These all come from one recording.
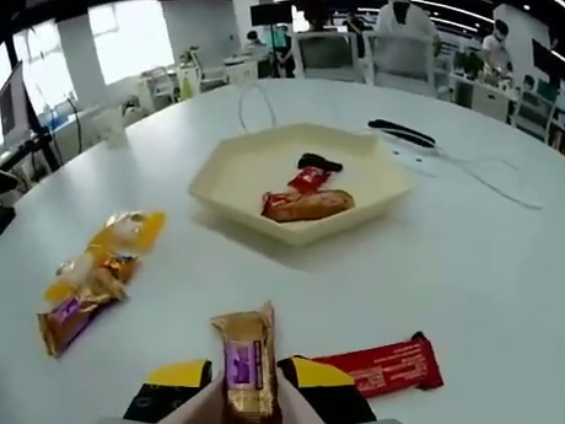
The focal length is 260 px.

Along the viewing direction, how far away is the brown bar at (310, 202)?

21.4 cm.

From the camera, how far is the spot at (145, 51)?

390.0 cm.

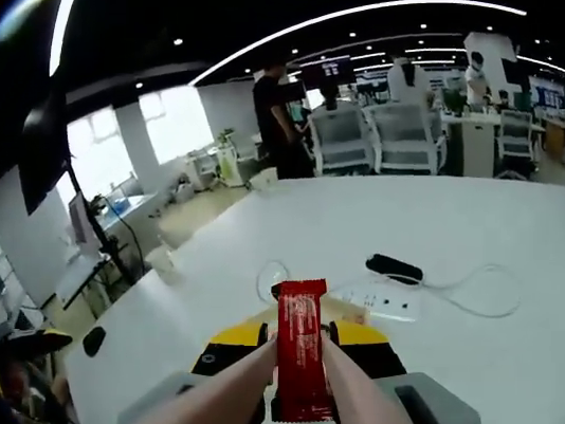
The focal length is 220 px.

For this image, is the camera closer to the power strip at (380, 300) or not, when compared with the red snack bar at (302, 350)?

No.

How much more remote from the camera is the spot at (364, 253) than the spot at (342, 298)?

9.0 cm.

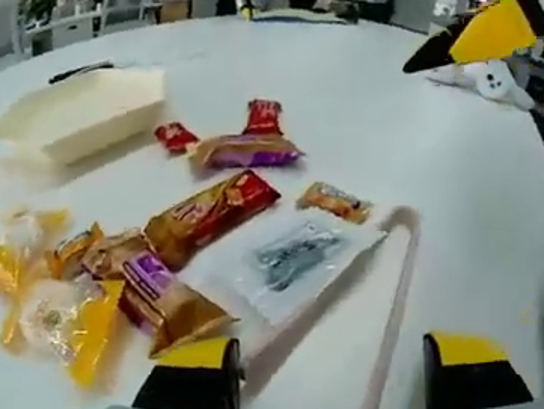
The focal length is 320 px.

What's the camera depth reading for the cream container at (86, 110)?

30.5 cm.

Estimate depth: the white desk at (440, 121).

34.3 cm.

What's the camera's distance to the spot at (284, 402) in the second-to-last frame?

7.7 cm.

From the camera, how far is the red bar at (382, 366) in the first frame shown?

10.9 cm.

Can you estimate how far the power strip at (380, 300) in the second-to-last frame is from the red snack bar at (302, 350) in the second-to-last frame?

28.4 cm.

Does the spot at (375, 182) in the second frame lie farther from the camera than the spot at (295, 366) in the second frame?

Yes.

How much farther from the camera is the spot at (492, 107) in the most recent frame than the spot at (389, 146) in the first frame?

9.0 cm.

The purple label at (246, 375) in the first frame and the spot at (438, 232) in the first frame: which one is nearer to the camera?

The purple label at (246, 375) in the first frame.

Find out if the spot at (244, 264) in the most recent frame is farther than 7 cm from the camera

Yes.

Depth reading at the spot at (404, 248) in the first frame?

19.1 cm.

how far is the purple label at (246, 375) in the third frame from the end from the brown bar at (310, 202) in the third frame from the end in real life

14.6 cm.

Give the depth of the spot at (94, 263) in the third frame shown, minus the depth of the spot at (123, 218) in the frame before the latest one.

-152.5 cm.

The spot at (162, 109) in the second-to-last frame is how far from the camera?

420.2 cm.

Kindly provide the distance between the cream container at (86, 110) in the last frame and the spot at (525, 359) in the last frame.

42.6 cm.

